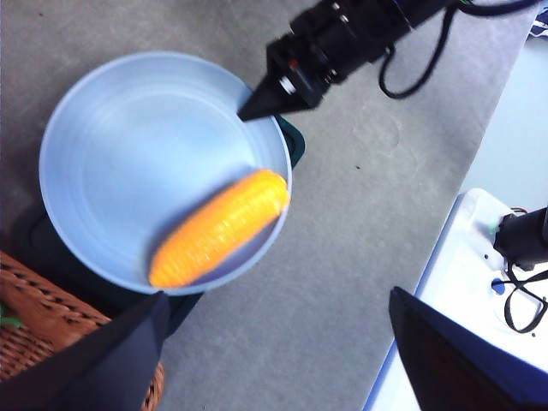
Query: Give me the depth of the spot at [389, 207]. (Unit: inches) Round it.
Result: 18 inches
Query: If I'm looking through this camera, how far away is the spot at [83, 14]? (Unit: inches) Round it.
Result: 17 inches
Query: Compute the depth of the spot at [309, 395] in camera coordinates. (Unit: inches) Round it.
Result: 15 inches
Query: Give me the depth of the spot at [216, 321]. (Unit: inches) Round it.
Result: 14 inches
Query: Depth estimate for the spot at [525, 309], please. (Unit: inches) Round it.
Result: 19 inches
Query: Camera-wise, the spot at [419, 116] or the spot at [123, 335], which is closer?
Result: The spot at [123, 335]
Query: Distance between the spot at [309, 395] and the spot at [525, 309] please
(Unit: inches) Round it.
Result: 11 inches
